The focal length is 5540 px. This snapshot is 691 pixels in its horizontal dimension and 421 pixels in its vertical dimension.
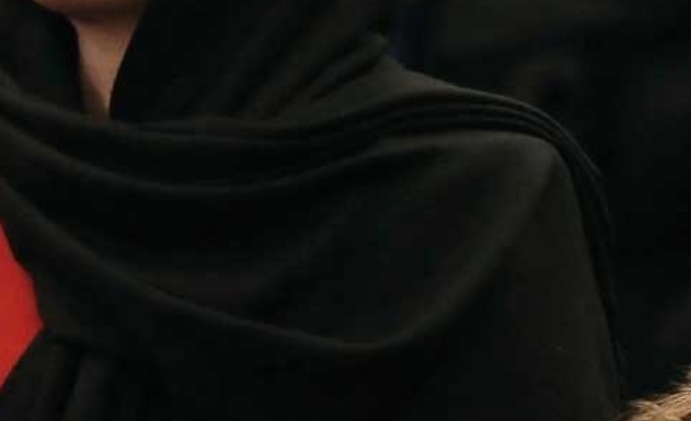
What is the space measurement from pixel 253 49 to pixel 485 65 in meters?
5.20

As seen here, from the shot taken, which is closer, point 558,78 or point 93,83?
point 93,83

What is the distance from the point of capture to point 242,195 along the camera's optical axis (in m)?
6.43

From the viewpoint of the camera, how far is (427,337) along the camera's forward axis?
6.31 metres

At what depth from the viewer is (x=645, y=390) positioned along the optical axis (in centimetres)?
1066

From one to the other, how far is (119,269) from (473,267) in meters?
0.41

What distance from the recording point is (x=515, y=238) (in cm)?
651

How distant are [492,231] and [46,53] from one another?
759mm

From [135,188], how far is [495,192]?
1.43 ft

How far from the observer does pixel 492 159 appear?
6.61 metres

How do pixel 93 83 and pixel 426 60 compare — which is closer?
pixel 93 83

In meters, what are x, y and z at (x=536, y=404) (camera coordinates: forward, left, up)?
(6.44, -0.22, -0.23)

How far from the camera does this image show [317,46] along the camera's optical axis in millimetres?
6656

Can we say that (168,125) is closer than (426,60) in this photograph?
Yes

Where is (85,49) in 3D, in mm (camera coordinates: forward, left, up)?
(7019, 329, 204)

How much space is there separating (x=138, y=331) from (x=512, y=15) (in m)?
5.59

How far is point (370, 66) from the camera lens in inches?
268

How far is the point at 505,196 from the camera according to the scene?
21.5 feet

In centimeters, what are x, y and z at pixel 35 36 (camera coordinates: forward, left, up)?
(700, 39, 22)

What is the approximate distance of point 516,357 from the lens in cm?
647

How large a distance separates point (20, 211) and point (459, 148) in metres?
0.53
